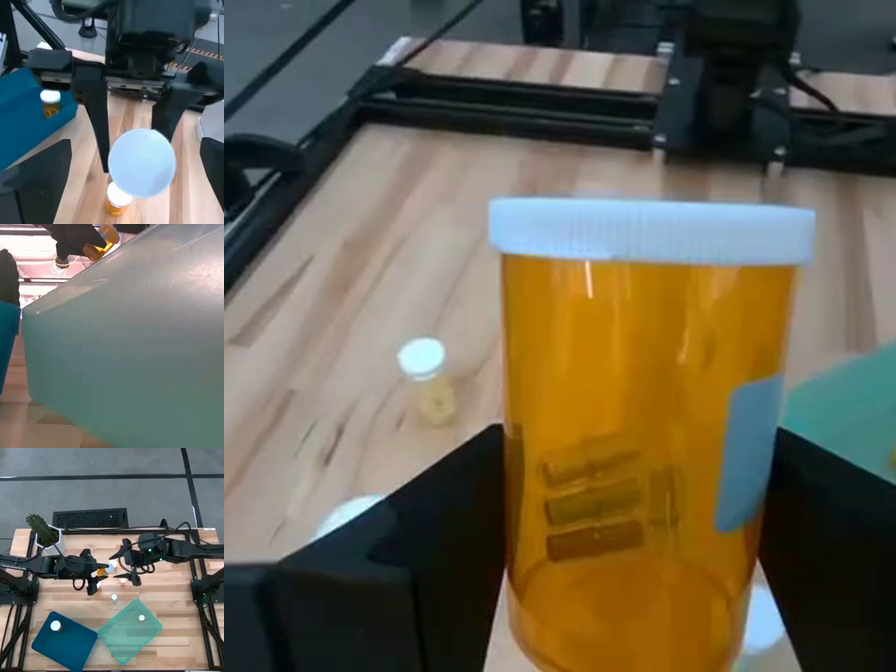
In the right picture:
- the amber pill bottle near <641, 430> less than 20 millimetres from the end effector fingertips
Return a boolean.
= False
